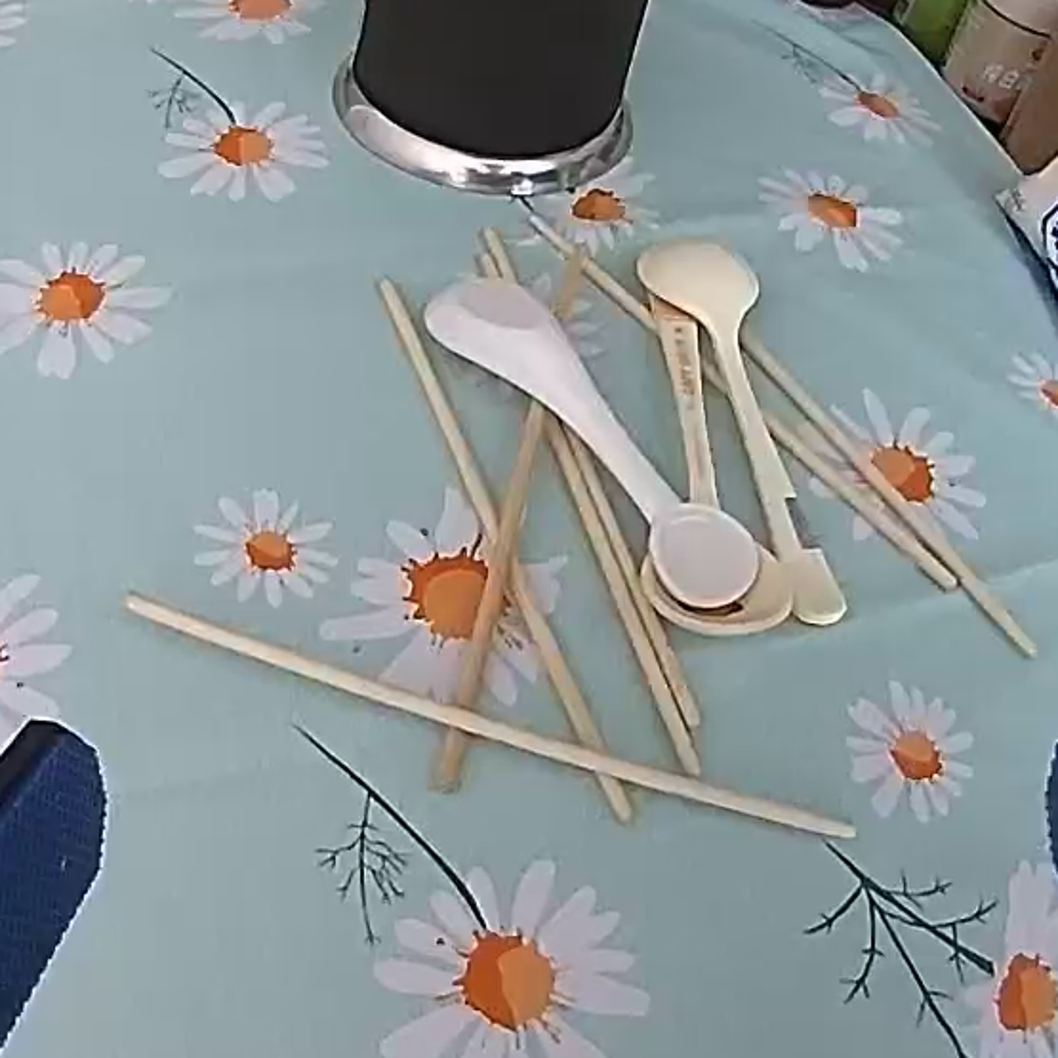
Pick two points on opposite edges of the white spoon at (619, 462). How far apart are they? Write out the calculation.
Real span ≈ 13.1 cm
Edge pixels: (456, 284), (744, 597)
Span in pixels = √((744 − 456)² + (597 − 284)²) = 425 px
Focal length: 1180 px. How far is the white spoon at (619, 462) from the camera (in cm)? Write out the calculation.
Depth = focal length × real span ÷ span in pixels = 1180 × 13.1 ÷ 425 = 36.4 cm
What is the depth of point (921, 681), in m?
0.32
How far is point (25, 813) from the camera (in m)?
0.09
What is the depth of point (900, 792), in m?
0.30
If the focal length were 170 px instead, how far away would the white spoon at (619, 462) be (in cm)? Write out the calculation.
Depth = focal length × real span ÷ span in pixels = 170 × 13.1 ÷ 425 = 5.2 cm
